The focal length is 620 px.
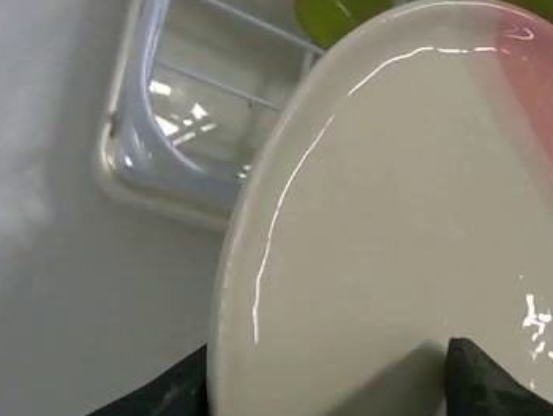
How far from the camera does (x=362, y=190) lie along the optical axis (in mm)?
137

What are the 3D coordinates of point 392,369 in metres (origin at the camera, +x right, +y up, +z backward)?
(0.025, -0.034, -0.130)

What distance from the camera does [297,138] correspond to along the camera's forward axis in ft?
0.427

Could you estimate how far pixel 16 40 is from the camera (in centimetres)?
26.4

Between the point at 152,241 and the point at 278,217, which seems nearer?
the point at 278,217

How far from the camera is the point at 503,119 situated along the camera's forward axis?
0.167 metres

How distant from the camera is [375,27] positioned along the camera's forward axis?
14.5cm

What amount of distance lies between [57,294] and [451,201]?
171 mm

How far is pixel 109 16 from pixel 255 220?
0.193 m

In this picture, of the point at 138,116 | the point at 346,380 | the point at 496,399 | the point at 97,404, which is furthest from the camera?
the point at 97,404

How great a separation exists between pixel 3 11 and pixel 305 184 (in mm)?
187

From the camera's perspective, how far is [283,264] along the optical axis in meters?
0.122

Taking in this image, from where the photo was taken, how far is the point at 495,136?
0.164 meters

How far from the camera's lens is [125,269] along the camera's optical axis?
0.882ft

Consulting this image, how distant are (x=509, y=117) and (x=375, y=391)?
0.292 ft

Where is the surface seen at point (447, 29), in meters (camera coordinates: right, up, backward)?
(0.045, 0.047, -0.161)

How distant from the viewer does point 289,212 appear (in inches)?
4.96

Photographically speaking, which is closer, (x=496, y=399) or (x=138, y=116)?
(x=496, y=399)

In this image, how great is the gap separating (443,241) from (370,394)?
0.043 metres

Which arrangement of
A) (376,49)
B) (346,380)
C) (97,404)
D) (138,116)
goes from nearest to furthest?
(346,380) → (376,49) → (138,116) → (97,404)

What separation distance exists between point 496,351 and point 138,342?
16.5 centimetres

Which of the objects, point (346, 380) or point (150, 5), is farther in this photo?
point (150, 5)

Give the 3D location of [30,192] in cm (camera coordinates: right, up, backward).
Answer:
(-9.5, 0.6, -25.8)
